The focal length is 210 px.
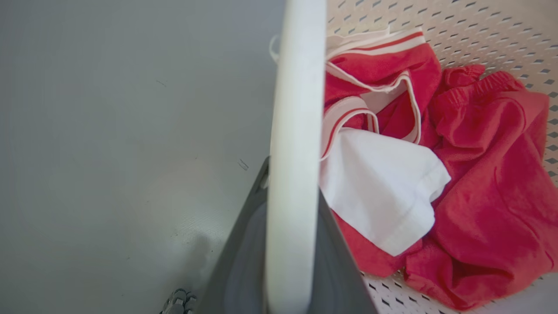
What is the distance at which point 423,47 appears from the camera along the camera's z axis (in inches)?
5.56

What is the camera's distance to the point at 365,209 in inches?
5.61

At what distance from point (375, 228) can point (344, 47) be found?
125 mm

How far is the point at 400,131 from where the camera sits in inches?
6.59

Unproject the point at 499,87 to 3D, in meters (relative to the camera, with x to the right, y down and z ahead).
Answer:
(0.166, -0.048, 0.151)

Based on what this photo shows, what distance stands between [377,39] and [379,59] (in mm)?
15

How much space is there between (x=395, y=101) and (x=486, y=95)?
6.7cm

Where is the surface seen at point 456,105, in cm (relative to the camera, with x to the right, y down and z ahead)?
(13.2, -3.3, 15.4)

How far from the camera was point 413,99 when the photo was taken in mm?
152

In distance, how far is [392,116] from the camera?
16.9 cm

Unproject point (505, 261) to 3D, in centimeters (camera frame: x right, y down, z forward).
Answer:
(13.9, 6.8, 12.1)

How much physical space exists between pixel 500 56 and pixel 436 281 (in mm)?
171

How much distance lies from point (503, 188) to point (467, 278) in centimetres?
6.8

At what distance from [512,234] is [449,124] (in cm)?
8.2

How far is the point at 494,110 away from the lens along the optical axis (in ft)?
0.464

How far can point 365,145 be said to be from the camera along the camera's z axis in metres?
0.139

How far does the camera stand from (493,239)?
0.436 feet

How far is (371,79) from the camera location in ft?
0.490
